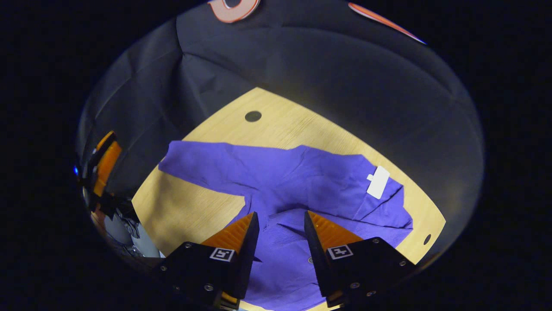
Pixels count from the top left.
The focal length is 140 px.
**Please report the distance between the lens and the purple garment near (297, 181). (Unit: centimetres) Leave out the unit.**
33.0

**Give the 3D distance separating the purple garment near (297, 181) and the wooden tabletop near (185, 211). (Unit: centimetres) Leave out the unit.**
33.8

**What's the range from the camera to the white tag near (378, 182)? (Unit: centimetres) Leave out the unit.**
29.1

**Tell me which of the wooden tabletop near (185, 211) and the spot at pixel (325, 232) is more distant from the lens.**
wooden tabletop near (185, 211)

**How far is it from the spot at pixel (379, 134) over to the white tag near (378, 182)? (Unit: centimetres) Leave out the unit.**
14.1

